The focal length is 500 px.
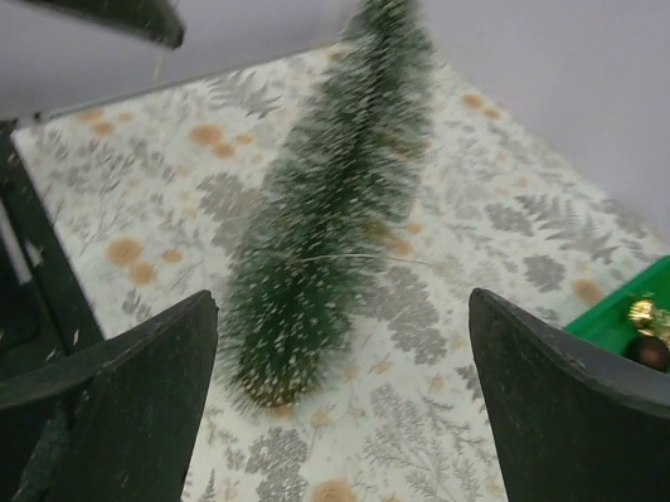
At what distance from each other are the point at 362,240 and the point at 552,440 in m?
0.26

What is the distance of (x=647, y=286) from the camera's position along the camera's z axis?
0.61 metres

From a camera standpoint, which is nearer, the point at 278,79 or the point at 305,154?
the point at 305,154

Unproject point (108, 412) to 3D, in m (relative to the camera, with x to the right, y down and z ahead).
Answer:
(-0.038, 0.027, 0.084)

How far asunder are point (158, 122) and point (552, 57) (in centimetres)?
59.4

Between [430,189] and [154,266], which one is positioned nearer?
[154,266]

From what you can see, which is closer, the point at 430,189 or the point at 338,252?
the point at 338,252

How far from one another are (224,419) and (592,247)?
0.53 meters

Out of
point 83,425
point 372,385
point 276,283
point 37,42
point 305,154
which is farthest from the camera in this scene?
point 37,42

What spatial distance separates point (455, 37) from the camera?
0.86 m

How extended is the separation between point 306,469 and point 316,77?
24.20 inches

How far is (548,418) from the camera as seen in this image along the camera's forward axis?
9.2 cm

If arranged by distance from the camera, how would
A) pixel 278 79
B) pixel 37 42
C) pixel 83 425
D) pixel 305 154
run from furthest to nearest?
pixel 278 79
pixel 37 42
pixel 305 154
pixel 83 425

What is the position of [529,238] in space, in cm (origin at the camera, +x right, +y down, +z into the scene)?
(26.7, -1.7, 67.0)

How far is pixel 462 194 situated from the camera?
2.310ft

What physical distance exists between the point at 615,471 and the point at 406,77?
26.2cm

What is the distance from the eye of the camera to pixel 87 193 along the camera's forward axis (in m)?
0.62

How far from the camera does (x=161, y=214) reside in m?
0.62

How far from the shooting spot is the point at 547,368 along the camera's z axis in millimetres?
91

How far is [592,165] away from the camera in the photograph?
0.75 metres

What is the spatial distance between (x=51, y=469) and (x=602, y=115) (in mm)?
795

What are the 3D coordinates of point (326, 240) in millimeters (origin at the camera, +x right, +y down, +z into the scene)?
(-6, -7, 347)

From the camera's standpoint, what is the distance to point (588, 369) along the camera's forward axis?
0.08 m
